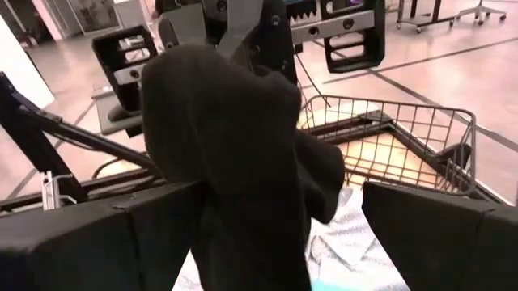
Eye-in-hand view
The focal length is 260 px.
Query: Identify whether the black cloth near (235, 162) is left or right of the gripper in the image.
Result: Left.
Query: distance from camera to the black cloth near (235, 162)? Round it. Say it as you would aloud.
Result: Nine centimetres.
